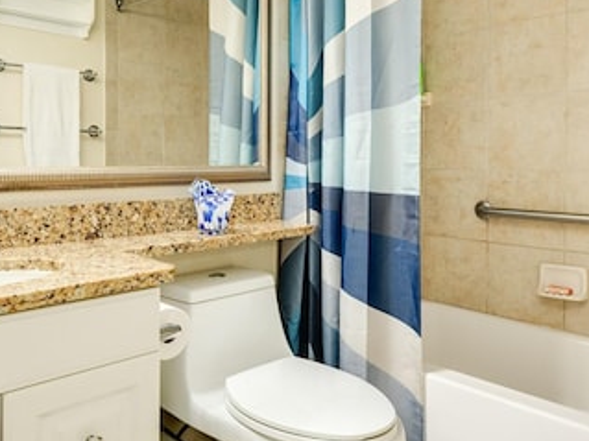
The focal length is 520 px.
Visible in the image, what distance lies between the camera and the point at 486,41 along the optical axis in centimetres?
218

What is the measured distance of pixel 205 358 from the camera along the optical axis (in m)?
1.51

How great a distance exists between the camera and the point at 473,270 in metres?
2.31

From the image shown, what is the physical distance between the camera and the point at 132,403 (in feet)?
3.58

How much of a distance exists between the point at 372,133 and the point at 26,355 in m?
1.22

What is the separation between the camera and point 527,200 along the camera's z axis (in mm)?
2141

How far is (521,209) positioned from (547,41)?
2.25 feet

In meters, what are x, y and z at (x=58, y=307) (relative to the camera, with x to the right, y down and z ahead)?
(-0.43, 0.15, 0.96)

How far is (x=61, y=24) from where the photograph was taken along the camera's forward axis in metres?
1.39

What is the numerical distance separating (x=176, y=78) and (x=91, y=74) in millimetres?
297

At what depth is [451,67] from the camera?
7.53 feet

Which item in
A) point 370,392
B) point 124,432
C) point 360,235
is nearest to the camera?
point 124,432

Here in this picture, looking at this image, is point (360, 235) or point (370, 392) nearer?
point (370, 392)

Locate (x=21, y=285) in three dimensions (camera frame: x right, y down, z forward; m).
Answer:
(-0.51, 0.12, 0.96)

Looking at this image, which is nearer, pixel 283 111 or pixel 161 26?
pixel 161 26

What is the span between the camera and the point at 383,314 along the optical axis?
1.80 meters

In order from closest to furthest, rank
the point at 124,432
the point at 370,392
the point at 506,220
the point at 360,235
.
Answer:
the point at 124,432
the point at 370,392
the point at 360,235
the point at 506,220

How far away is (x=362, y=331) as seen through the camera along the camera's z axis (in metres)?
1.82

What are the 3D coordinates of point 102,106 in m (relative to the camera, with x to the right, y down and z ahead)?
(-0.57, -0.34, 1.48)

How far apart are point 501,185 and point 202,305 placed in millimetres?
1391

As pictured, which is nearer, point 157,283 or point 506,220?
point 157,283

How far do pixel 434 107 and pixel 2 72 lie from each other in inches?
70.3

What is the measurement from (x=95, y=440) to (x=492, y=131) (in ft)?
6.17
